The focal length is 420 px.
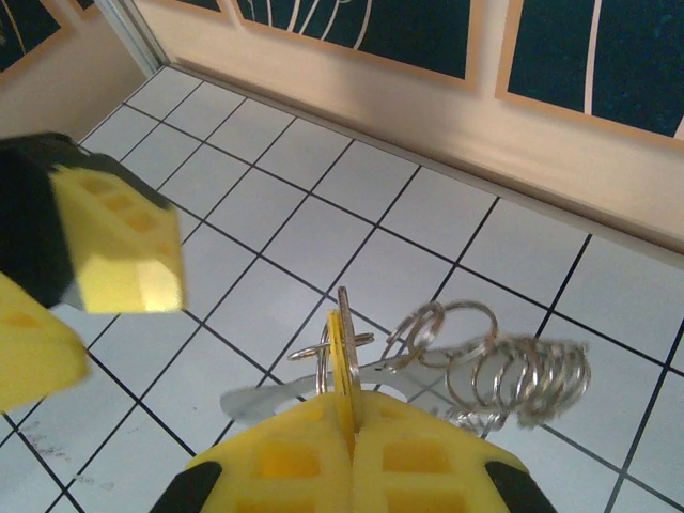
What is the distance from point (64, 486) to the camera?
0.41 metres

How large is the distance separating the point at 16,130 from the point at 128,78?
0.657 feet

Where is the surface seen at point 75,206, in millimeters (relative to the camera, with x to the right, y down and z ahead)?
(-89, -18, 140)

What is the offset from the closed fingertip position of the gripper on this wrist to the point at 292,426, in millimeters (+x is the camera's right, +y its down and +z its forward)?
(-11, -5, -18)

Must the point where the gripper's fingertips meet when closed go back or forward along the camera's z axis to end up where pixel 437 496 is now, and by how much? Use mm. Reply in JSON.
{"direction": "back", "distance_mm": 36}

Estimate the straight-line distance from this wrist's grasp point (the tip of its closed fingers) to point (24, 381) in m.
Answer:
0.08

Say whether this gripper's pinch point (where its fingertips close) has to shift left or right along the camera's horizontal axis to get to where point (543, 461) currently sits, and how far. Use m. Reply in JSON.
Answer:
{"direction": "right", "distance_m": 0.164}

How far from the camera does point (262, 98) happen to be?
629mm

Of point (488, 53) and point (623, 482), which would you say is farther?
point (488, 53)

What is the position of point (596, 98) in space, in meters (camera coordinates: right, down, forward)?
(0.212, -0.135, 0.348)

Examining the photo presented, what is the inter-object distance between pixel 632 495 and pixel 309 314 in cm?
31.2

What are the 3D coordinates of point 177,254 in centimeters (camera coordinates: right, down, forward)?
(-5.4, -0.2, 13.8)

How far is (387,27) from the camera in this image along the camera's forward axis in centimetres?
41.6

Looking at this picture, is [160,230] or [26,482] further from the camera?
[26,482]

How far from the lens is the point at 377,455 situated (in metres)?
0.07

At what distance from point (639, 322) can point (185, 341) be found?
0.45 m

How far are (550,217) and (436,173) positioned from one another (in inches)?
5.34

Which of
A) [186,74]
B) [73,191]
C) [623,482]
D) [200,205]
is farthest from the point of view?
[186,74]

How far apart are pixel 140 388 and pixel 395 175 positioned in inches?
14.64

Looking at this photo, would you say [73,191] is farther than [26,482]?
No

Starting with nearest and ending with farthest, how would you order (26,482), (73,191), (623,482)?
(73,191), (623,482), (26,482)

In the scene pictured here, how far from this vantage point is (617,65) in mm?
319

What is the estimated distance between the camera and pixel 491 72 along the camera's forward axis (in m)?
0.39

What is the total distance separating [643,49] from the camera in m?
0.30

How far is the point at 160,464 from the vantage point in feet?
1.31

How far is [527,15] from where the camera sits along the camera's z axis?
12.92 inches

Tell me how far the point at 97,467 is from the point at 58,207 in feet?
1.22
